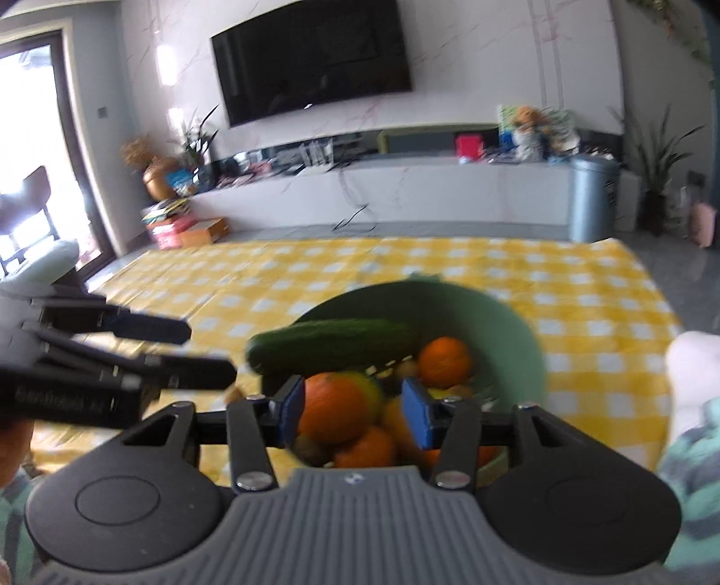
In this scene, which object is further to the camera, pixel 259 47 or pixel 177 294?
pixel 259 47

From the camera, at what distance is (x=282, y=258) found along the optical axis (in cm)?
58.5

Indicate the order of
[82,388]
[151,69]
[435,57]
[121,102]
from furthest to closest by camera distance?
[121,102] > [151,69] > [435,57] > [82,388]

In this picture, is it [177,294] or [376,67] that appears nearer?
[177,294]

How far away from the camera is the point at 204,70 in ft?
5.839

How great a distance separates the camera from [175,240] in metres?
2.160

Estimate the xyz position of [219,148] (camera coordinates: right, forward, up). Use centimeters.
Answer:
(-98.9, 213.9, 113.5)

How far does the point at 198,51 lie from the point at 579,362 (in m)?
2.686

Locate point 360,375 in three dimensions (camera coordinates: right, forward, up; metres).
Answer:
(0.004, 0.243, -0.052)

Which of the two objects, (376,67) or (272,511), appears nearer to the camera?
(272,511)

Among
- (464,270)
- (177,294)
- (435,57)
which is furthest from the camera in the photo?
(435,57)

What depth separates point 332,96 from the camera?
1.629 m

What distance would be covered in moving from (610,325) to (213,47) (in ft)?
8.000

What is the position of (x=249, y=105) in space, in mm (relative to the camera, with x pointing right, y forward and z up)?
(-665, 1784, 1249)

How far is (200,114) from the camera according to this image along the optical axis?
2.001 meters

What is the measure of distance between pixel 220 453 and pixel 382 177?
1627 millimetres

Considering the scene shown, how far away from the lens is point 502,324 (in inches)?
9.62

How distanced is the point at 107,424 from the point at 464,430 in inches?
4.47

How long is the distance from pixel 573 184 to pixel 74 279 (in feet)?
6.580

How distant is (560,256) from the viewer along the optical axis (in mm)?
439

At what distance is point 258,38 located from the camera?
1.483 m

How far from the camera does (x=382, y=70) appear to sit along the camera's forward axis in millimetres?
1456

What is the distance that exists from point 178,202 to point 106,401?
2.461 metres
